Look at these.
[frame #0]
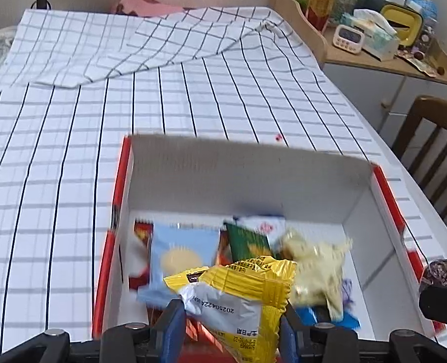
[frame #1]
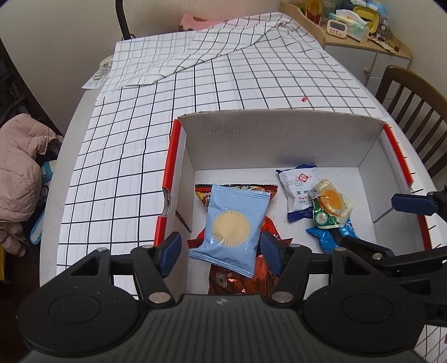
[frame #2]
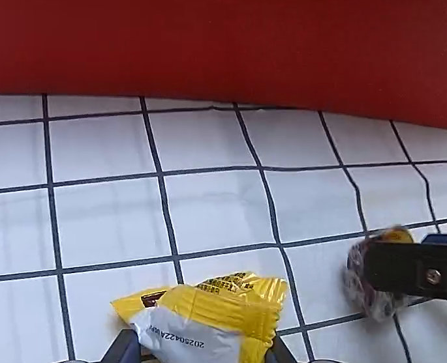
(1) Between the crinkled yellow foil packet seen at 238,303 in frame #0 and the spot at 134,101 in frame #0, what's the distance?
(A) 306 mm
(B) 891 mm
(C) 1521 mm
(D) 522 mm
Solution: D
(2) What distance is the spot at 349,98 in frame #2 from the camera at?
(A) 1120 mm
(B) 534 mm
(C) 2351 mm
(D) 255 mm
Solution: D
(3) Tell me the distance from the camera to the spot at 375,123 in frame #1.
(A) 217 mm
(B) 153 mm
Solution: A
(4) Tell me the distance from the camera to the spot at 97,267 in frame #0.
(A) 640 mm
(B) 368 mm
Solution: B
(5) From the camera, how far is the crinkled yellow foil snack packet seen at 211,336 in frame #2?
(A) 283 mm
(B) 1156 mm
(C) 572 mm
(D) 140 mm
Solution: D
